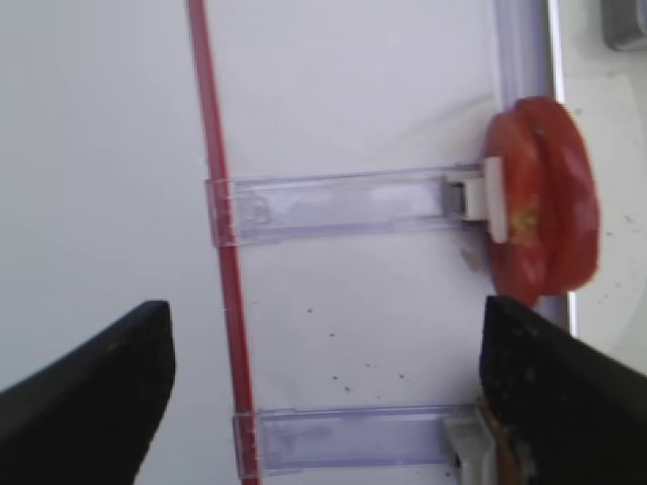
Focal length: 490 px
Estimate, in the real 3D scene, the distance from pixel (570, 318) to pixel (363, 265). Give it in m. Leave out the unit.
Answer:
0.119
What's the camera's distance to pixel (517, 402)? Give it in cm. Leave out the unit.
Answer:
10.2
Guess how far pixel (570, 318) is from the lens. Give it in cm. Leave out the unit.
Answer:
27.9
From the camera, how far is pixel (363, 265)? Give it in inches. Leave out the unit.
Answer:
11.2
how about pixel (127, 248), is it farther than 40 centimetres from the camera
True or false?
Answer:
False
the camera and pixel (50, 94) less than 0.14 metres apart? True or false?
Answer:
False
